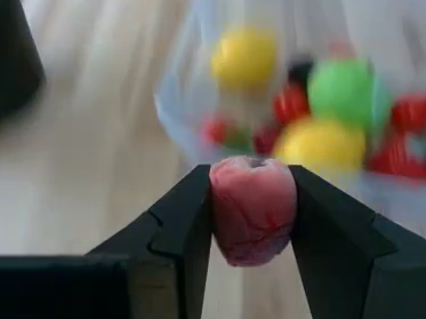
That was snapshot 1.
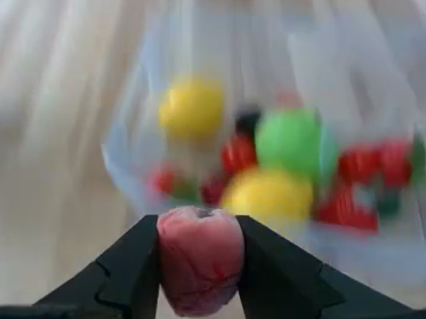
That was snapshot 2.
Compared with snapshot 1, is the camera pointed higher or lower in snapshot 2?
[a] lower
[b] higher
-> [b] higher
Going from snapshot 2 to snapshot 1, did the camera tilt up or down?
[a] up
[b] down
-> [b] down
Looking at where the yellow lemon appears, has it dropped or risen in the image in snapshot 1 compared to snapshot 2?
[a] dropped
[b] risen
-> [b] risen
